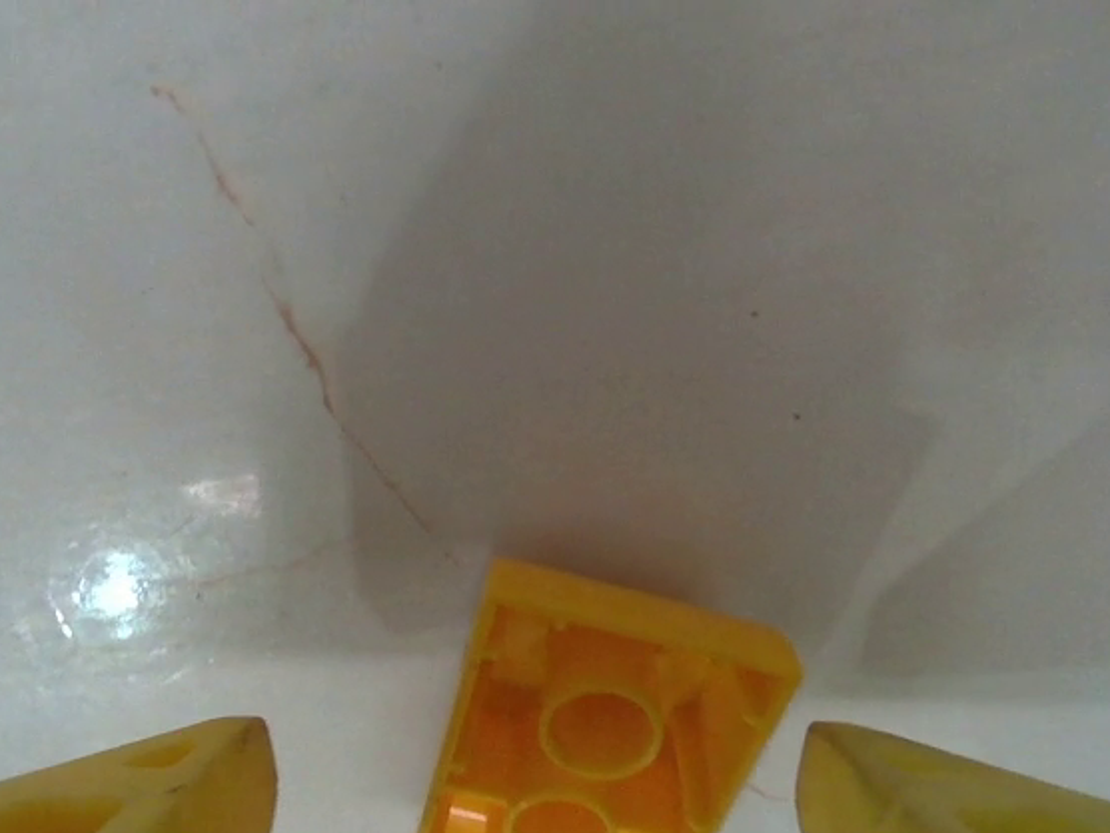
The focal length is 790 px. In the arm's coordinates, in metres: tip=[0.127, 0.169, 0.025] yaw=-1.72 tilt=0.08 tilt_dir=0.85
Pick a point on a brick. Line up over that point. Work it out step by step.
Brick: at (593, 800)
Spot straight below the gripper: (540, 760)
Gap right in the picture ≈ 0.006 m
Gap up in the picture ≈ 0.002 m
Picture right, in the arm's axes = (cos(yaw), sin(yaw)) = (cos(-1.72), sin(-1.72)) = (-0.149, -0.989)
Picture up, in the arm's axes = (-sin(yaw), cos(yaw)) = (0.989, -0.149)
Move = gap right × picture right + gap up × picture up = 0.006 × (-0.149, -0.989) + 0.002 × (0.989, -0.149) = (0.001, -0.006) m
New position = tip + move = (0.127, 0.169) + (0.001, -0.006) = (0.128, 0.163) m
Length of the move = √(0.001² + (-0.006)²) = 0.006 m
Already lined up (within 0.02 m)? 0.006 < 0.02, so yes
